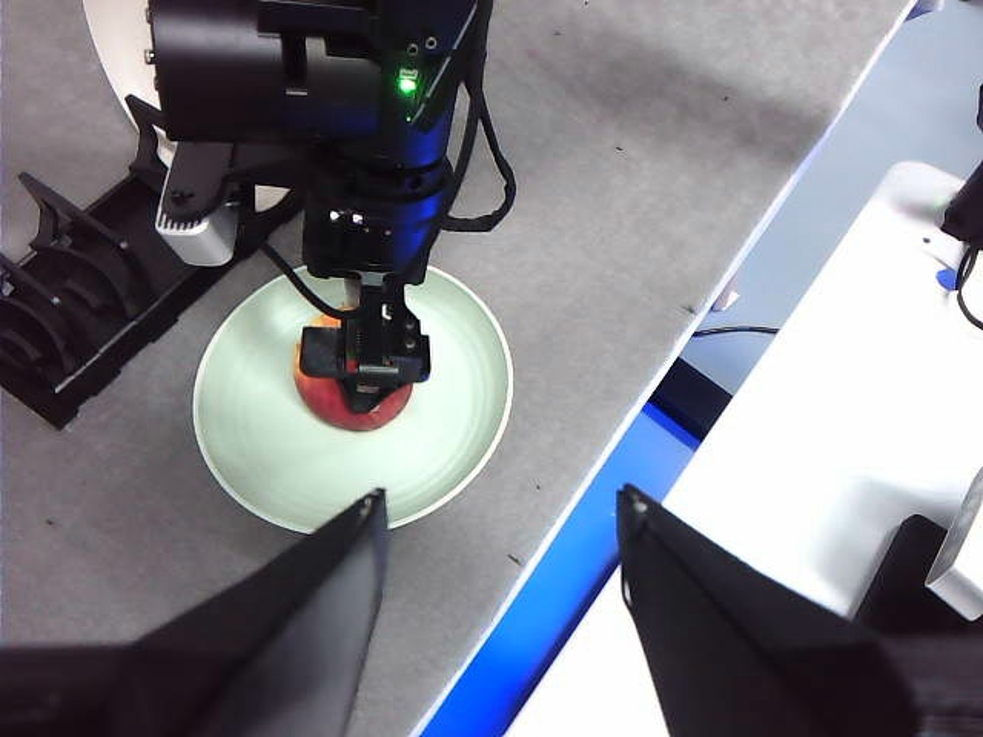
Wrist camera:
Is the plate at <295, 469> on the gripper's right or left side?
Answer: left
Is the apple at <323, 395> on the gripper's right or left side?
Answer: left
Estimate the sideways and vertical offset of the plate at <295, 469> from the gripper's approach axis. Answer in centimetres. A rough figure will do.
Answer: left: 13, down: 14
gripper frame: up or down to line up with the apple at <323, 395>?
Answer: down
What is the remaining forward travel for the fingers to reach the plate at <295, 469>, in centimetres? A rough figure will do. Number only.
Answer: 28
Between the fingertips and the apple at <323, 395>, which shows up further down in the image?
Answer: the fingertips
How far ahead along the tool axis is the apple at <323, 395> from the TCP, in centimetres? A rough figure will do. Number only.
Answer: 26
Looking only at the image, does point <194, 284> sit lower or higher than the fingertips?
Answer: higher
